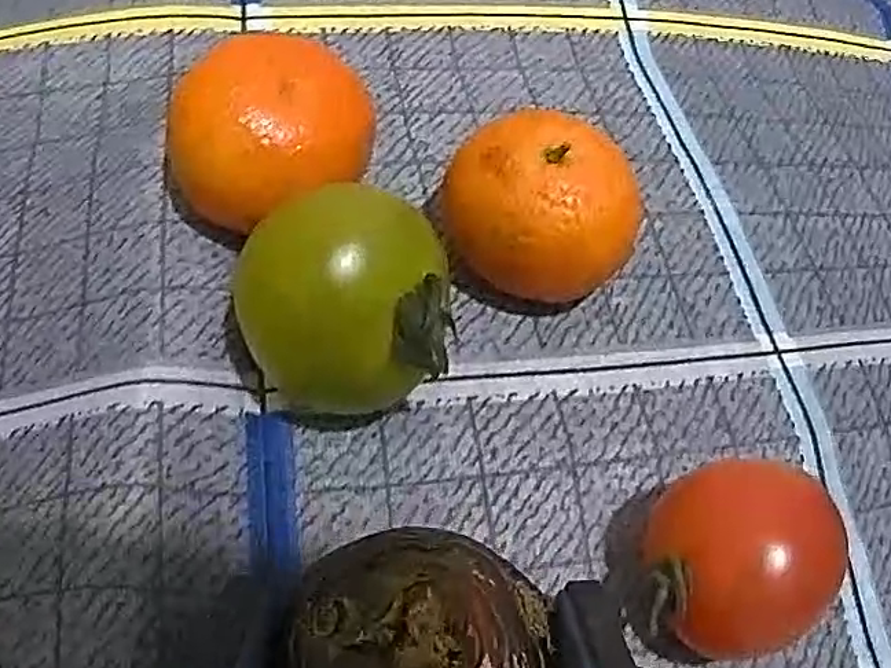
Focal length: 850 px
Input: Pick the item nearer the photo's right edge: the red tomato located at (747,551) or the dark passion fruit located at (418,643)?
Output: the red tomato
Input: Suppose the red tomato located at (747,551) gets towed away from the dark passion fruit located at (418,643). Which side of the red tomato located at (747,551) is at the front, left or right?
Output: right
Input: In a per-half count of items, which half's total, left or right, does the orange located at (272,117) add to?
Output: left
